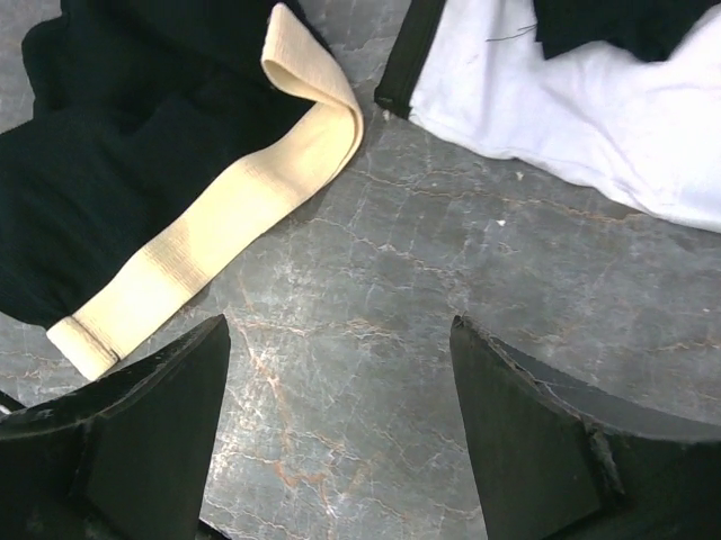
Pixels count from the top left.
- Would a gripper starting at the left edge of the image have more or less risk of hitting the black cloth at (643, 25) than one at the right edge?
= less
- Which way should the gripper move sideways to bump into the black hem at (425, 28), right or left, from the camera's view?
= right
